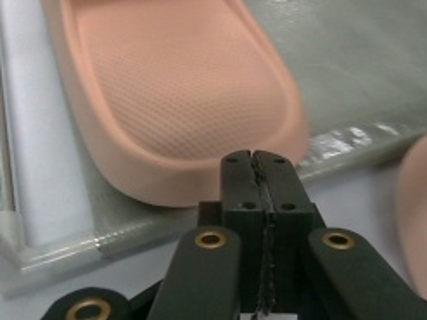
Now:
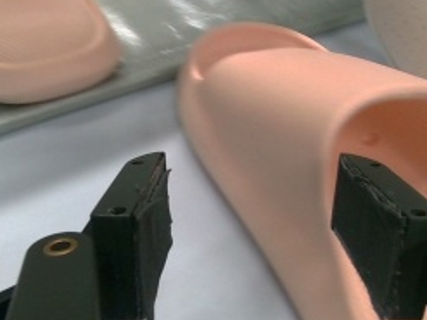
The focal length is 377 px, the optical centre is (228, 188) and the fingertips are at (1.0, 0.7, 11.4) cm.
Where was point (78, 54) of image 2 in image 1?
[266, 147]
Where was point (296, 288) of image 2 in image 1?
out of view
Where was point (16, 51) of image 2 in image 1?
[181, 137]
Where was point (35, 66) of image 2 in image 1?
[207, 164]
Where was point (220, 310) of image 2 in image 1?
out of view
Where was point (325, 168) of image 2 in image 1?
out of view
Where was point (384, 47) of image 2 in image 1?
out of view
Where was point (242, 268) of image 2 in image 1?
out of view
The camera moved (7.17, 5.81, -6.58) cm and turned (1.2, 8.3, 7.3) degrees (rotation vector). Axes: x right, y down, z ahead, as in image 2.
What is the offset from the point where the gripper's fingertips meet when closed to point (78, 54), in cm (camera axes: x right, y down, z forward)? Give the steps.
Same point in image 1: (266, 147)
Lens distortion: small
With the camera's turn undone = (266, 147) rotated by (-1.2, -8.3, -7.3) degrees = (206, 154)
Shift in x = 206 - 78 = 128 px
Pixels from centre = 206 - 228 = -22 px
Depth = (focal length * move right - pixels from centre * move ahead) / shift = (377 * 7.17 - (-22) * (-6.58)) / 128 = (2703.09 - 144.76) / 128 = 2558.33 / 128 = 20.0 cm
Right of the camera = (x - centre x) * depth / focal length = (78 - 228) * 20.0 / 377 = -8.0 cm
Down from the camera = (y - centre y) * depth / focal length = (54 - 188) * 20.0 / 377 = -7.1 cm
From the fingertips = (right, down, depth) - fingertips = (-8.0, -7.1, 20.0) - (1.0, 0.7, 11.4) = (-9.0, -7.8, 8.6) cm
Between the fingers? no
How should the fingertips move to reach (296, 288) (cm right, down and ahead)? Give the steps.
Same point in image 1: out of view, so can't triangulate
Estimated depth ~ 15.6 cm
Right of the camera = (x - centre x) * depth / focal length = (296 - 228) * 15.6 / 377 = 2.8 cm
Down from the camera = (y - centre y) * depth / focal length = (288 - 188) * 15.6 / 377 = 4.1 cm
From the fingertips = (right, down, depth) - fingertips = (2.8, 4.1, 15.6) - (1.0, 0.7, 11.4) = (1.8, 3.4, 4.2) cm
Between the fingers? no
